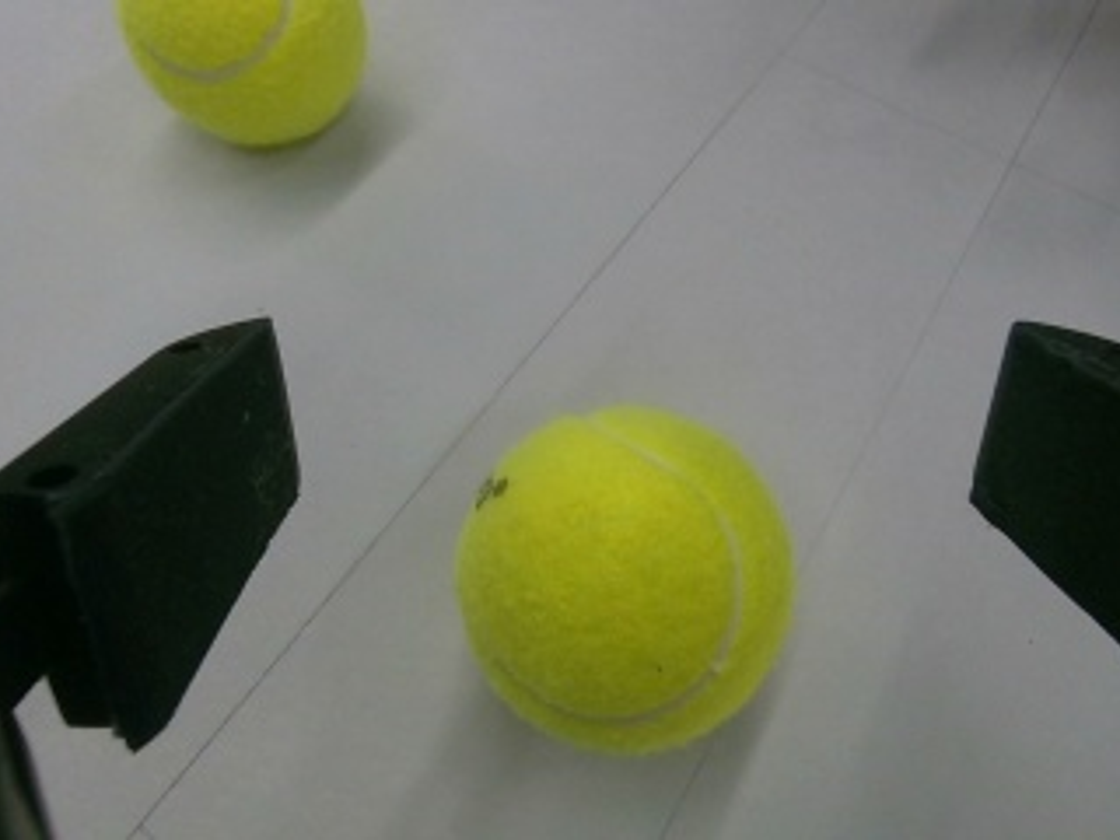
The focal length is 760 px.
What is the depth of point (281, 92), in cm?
21.2
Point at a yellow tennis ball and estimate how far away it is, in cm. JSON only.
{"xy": [621, 565], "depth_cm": 12.3}
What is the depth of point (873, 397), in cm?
21.6
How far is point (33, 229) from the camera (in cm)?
22.2
